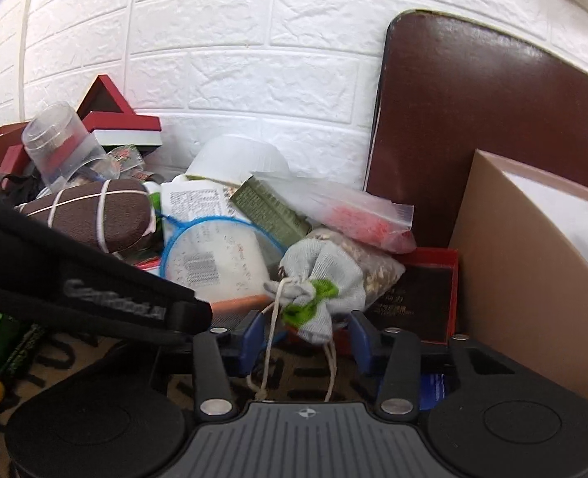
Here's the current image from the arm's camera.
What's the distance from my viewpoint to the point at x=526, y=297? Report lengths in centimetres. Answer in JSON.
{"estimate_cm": 11.9}

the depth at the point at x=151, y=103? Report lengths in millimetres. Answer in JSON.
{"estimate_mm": 335}

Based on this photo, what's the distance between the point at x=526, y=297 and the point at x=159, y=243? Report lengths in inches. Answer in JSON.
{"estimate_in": 8.8}

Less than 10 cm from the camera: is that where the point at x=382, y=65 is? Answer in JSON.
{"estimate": false}

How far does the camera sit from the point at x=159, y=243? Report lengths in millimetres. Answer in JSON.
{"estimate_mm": 198}

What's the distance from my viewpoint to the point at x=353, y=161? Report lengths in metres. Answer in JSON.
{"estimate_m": 0.309}

